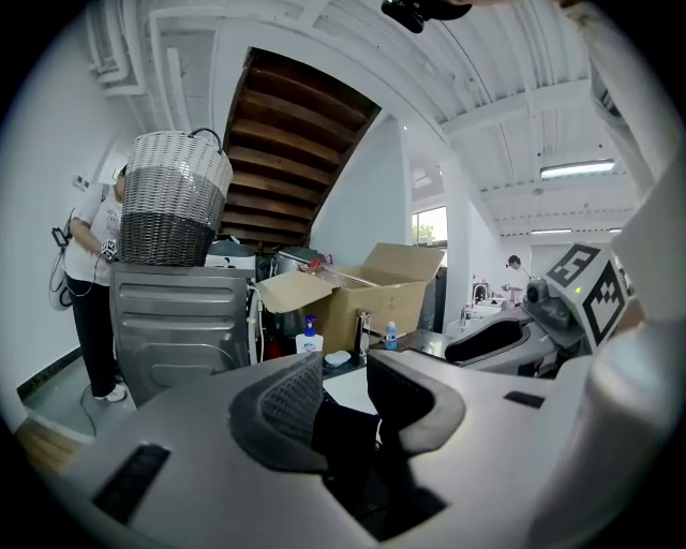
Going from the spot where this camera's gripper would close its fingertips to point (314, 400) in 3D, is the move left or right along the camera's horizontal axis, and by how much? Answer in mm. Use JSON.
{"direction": "left", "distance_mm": 27}

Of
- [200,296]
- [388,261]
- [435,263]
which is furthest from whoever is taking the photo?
[388,261]

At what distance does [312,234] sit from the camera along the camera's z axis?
2393 mm

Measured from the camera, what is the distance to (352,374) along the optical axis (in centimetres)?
46.0

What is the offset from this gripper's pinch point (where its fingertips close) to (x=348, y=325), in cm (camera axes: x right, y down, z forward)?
(0.9, 13.8, 47.7)

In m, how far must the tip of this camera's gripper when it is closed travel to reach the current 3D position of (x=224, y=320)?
0.544

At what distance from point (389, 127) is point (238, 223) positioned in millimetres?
2025

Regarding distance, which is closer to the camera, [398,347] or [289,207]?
[398,347]

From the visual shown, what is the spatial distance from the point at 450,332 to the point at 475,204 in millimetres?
2784

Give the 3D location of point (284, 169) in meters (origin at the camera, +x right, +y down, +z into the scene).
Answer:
(-0.622, -1.087, 1.462)

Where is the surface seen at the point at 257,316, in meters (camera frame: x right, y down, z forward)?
(-0.326, 0.162, 0.559)

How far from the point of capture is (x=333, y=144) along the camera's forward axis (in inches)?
56.76

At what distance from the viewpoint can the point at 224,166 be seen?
1.477 feet

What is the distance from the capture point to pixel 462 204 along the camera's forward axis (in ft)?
4.784

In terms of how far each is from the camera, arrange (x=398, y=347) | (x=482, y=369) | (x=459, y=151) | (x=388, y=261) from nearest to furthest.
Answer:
(x=482, y=369) → (x=398, y=347) → (x=388, y=261) → (x=459, y=151)

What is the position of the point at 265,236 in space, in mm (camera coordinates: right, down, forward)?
(-1122, -536, 2138)

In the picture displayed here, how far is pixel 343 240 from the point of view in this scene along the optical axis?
175.4 cm

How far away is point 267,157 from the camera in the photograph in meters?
1.342

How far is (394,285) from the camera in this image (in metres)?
0.683

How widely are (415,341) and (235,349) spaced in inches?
29.56

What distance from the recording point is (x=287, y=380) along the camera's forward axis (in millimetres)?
67

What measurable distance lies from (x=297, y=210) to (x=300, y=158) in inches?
26.52

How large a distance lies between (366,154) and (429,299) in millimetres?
1615

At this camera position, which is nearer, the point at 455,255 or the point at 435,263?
the point at 435,263

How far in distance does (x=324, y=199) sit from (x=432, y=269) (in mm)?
1585

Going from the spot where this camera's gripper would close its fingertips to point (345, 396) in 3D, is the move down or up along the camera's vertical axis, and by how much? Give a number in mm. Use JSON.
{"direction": "down", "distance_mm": 264}

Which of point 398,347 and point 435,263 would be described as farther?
point 435,263
